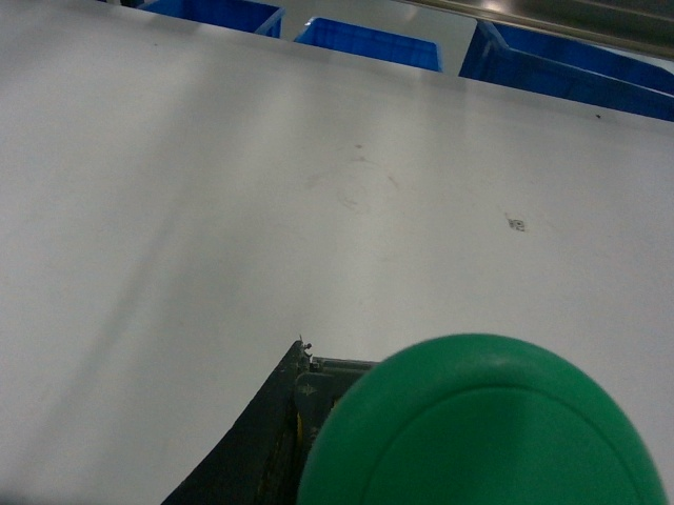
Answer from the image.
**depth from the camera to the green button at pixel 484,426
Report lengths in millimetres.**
Seen from the camera, the green button at pixel 484,426 lies at a depth of 59 mm.

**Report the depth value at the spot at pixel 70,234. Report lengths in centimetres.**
Seen from the camera, the spot at pixel 70,234 lies at a depth of 29.3 cm.

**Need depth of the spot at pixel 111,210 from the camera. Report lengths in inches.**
The depth of the spot at pixel 111,210 is 12.3 in.

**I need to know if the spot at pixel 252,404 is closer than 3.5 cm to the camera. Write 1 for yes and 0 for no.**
0

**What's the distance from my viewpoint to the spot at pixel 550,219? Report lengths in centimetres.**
Along the camera's viewing axis, the spot at pixel 550,219 is 38.6 cm out.

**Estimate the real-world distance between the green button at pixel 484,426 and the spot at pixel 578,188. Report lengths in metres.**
In the real scene, the green button at pixel 484,426 and the spot at pixel 578,188 are separated by 0.434 m, point to point.

